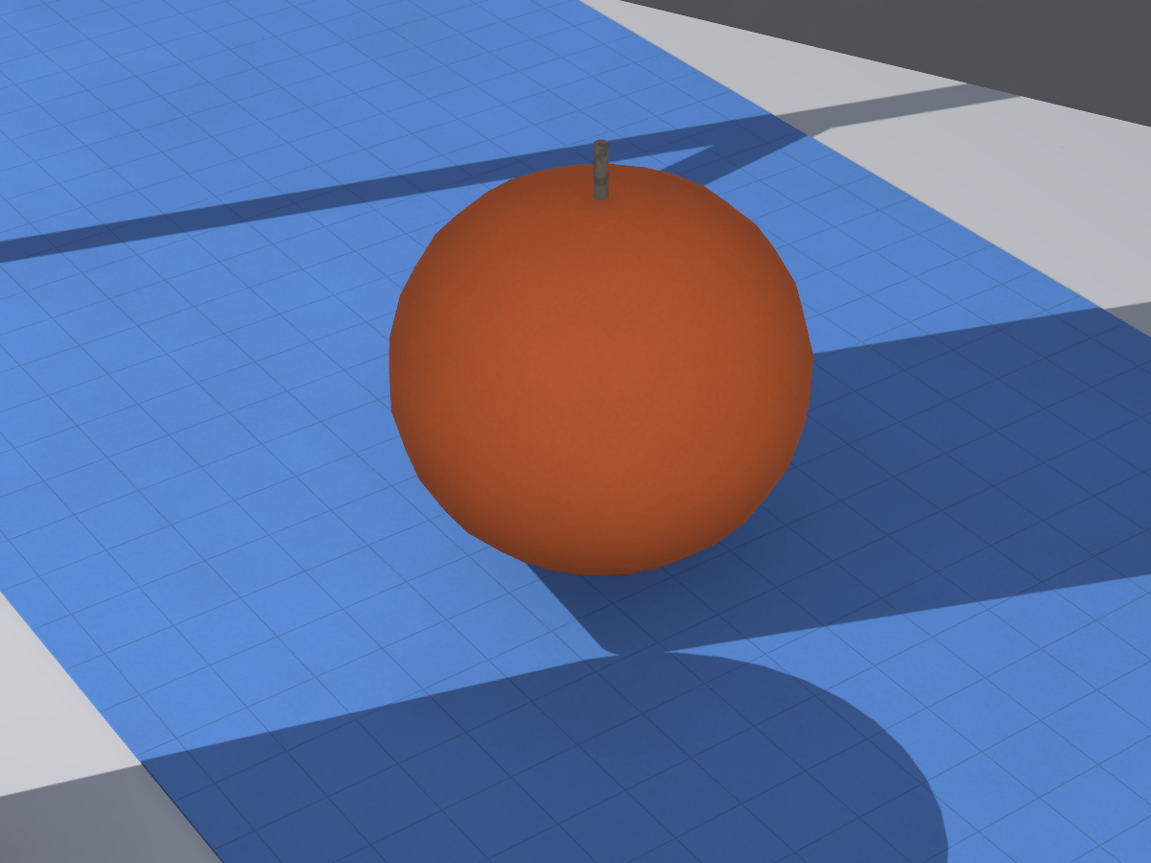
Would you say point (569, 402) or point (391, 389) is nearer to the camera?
point (569, 402)

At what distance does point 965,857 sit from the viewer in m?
0.366

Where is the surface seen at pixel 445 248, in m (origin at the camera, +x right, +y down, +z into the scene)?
(-0.022, -0.031, 0.402)

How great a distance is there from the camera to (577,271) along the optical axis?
385 mm

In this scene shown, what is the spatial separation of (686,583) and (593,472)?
4.6 cm

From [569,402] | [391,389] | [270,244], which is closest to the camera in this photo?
[569,402]

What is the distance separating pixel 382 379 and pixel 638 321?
107 mm

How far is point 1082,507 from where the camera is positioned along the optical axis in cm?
44.1

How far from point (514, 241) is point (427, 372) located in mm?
26

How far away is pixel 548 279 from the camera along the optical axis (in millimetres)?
385

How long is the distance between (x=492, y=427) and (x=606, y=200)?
0.043 m

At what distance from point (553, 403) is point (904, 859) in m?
0.090

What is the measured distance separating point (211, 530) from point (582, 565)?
0.248 feet

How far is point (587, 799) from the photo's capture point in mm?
377

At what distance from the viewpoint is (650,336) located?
15.04 inches

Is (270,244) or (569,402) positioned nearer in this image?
(569,402)

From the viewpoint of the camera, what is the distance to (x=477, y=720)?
1.288ft

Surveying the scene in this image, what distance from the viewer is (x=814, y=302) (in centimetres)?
50.1

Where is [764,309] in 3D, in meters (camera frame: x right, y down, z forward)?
(0.031, -0.020, 0.394)

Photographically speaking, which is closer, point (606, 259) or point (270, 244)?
point (606, 259)

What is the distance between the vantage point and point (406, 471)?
17.74 inches

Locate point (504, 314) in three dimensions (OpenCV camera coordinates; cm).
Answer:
(-1.2, -1.9, 38.5)

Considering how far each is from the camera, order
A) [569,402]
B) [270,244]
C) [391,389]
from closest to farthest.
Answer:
[569,402]
[391,389]
[270,244]
